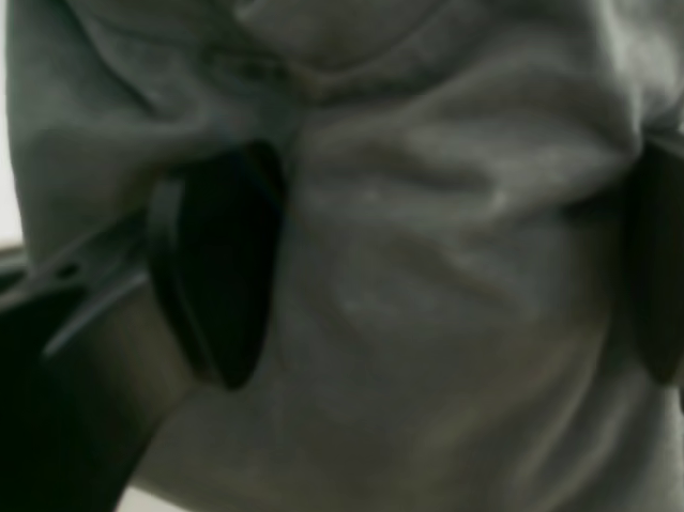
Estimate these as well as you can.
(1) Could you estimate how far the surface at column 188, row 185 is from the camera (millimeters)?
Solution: 83mm.
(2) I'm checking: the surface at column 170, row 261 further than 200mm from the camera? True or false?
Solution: False.
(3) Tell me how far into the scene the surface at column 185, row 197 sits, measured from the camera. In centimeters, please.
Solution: 8.2cm.
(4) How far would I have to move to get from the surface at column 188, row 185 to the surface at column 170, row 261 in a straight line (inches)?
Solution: 0.4in.
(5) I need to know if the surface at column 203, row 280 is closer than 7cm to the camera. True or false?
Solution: False.
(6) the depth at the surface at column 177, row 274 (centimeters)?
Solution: 8.1cm.
